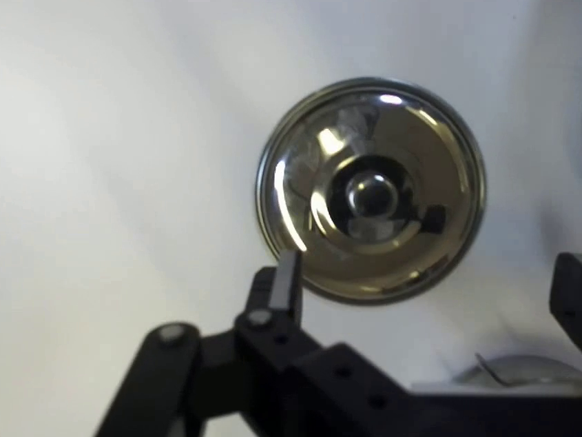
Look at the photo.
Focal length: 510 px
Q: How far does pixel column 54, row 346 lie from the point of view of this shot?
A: Roughly 23.1 cm.
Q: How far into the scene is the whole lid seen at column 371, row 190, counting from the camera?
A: Roughly 19.9 cm.
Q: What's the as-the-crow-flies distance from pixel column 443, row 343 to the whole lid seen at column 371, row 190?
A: Roughly 7.3 cm.
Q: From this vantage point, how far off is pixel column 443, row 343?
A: Roughly 21.0 cm.
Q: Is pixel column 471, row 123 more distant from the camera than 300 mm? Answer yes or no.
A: No.
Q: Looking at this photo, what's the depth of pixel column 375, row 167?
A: Roughly 19.8 cm.
